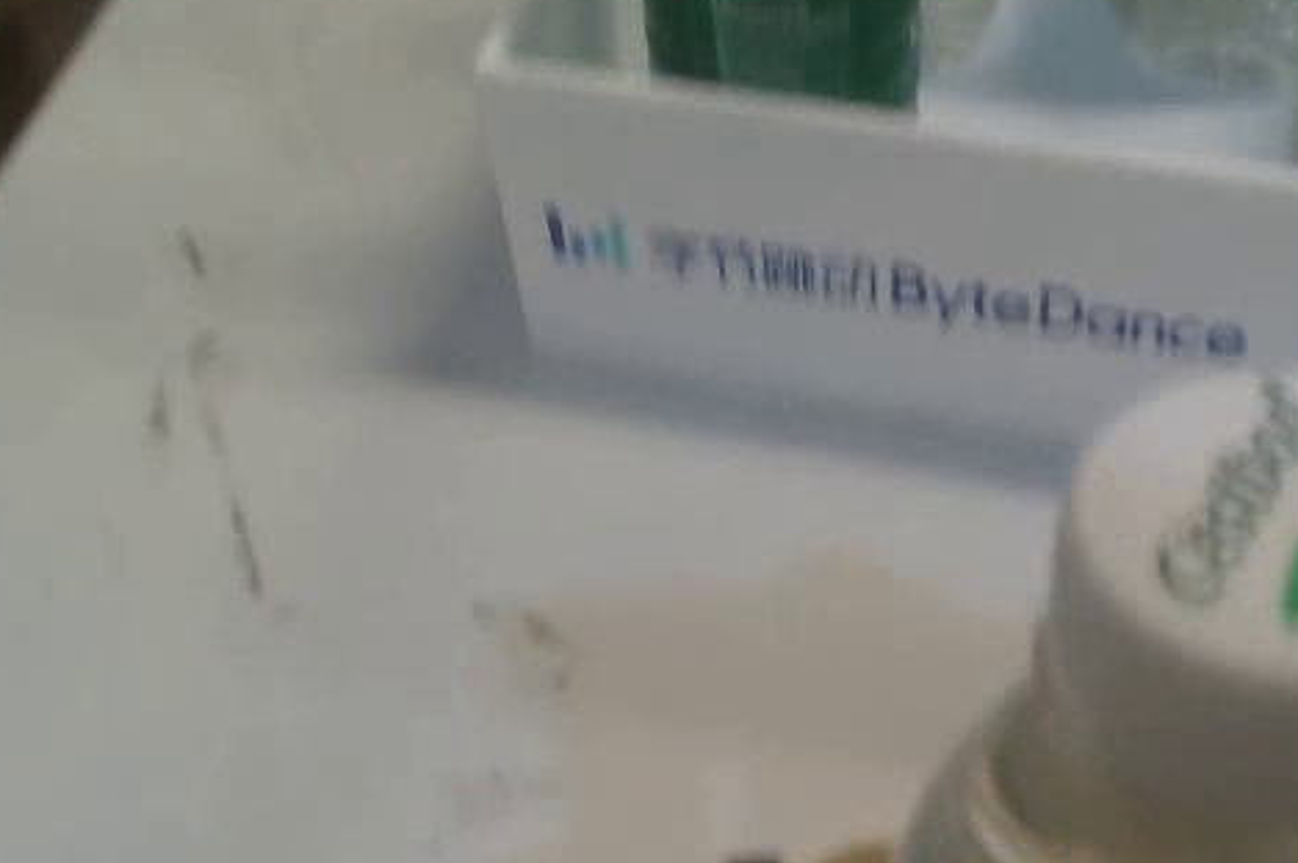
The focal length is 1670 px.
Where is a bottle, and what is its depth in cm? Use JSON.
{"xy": [779, 26], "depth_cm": 33.5}
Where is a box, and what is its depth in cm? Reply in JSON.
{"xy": [961, 264], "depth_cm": 34.6}
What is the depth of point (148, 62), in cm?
47.2
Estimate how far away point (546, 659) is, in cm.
34.7
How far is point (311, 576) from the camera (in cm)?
36.0
